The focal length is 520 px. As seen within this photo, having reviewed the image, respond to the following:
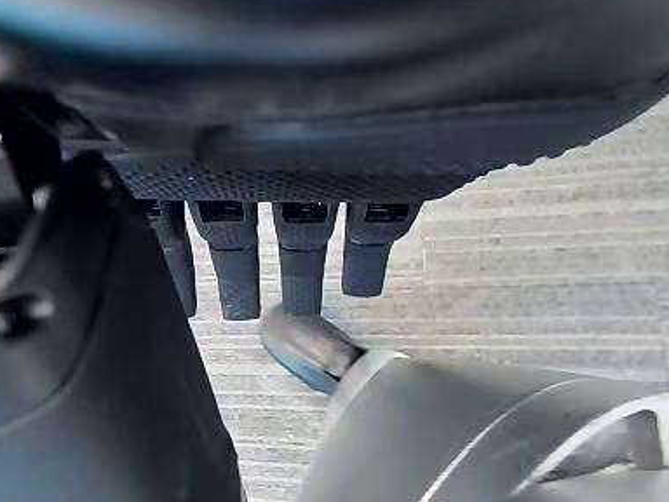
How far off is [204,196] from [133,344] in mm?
36

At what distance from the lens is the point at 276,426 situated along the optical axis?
0.672 meters

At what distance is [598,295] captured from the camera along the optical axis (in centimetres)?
61.7

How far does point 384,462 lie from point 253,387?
0.586m

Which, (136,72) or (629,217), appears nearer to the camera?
(136,72)

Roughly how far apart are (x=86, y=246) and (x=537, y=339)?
2.059ft

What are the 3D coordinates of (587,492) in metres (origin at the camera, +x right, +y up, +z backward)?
(0.043, -0.042, -0.093)

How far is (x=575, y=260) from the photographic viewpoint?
631 mm

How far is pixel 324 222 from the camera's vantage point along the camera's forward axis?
0.451 ft

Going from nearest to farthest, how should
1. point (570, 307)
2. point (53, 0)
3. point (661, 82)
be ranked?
1. point (53, 0)
2. point (661, 82)
3. point (570, 307)

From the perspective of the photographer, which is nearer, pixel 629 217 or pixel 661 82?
pixel 661 82

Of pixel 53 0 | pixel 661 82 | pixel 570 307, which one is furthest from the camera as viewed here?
pixel 570 307

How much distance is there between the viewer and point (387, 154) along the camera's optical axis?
0.071m

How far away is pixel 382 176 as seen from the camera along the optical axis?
85 mm

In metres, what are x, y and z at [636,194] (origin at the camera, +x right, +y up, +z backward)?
(0.349, 0.065, -0.639)

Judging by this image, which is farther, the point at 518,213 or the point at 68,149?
the point at 518,213

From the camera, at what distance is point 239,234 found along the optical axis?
0.413 feet

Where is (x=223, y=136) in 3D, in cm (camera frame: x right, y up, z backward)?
(-1.3, 1.4, -6.2)

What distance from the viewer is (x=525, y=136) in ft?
0.231

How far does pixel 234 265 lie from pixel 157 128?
0.087m

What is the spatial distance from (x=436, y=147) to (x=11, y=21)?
0.050 metres

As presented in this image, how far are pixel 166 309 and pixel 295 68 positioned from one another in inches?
1.32

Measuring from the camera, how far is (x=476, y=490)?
0.100m
